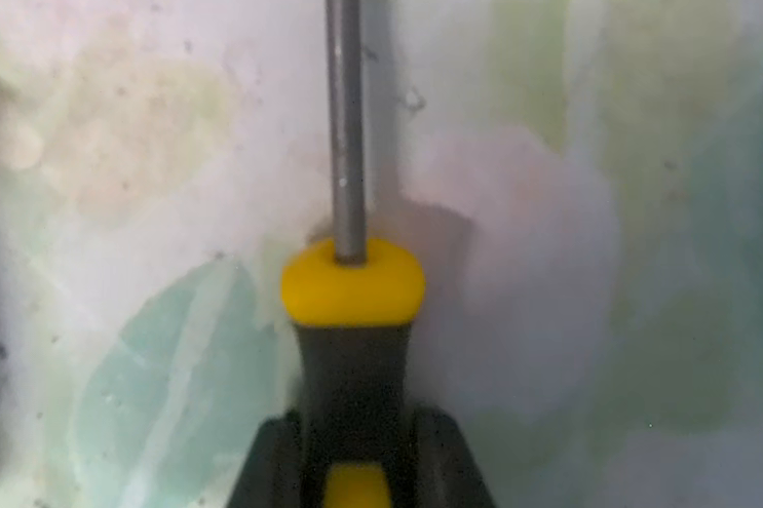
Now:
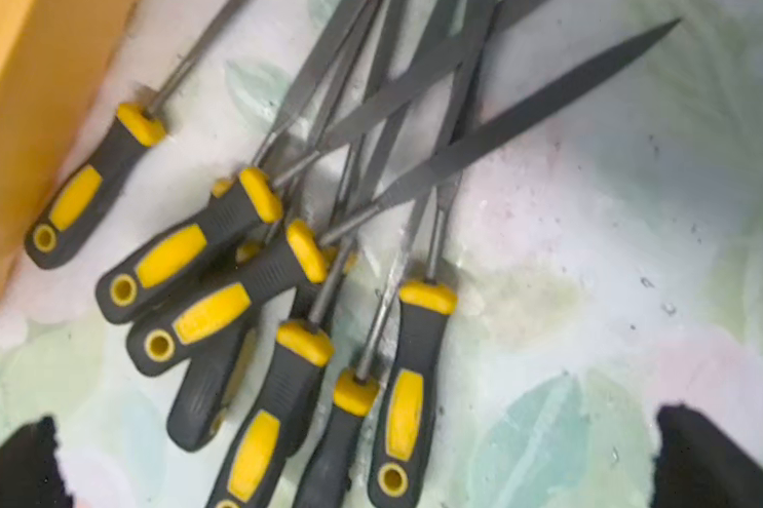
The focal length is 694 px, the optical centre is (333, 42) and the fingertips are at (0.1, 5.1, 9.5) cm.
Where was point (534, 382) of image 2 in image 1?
[164, 279]
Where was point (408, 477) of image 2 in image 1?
out of view
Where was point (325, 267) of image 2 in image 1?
out of view
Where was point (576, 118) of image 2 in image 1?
out of view
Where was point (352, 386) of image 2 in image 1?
out of view
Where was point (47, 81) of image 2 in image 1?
out of view
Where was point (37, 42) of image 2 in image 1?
out of view
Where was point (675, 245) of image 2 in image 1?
out of view
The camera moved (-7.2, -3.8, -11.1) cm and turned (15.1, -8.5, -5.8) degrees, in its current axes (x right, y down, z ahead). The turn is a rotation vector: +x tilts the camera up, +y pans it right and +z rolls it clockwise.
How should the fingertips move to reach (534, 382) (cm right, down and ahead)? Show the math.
Same point in image 1: (164, 279)
Lens distortion: small
Corrected for the turn = (164, 279) rotated by (-15.1, 8.5, 5.8) degrees = (220, 482)
Parallax in x = 220 − 534 = -314 px
Pixels from centre = 220 − 333 = -113 px
Depth = (focal length × move right − pixels from centre × move ahead) ÷ parallax = (694 × (-7.2) − (-113) × (-11.1)) ÷ (-314) = (-4996.8 − 1254.3) ÷ (-314) = -6251.1 ÷ (-314) = 19.9 cm
Right of the camera ≈ 5.8 cm
Down from the camera ≈ 9.1 cm
From the fingertips = (right, down, depth) − fingertips = (5.8, 9.1, 19.9) − (0.1, 5.1, 9.5) = (5.7, 4.0, 10.4) cm
Between the fingers? no
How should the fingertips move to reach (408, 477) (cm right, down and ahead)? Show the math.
Same point in image 1: out of view, so can't triangulate
Depth ≈ 19.3 cm
Right of the camera ≈ 2.1 cm
Down from the camera ≈ 11.3 cm
From the fingertips = (right, down, depth) − fingertips = (2.1, 11.3, 19.3) − (0.1, 5.1, 9.5) = (2.0, 6.2, 9.8) cm
Between the fingers? no
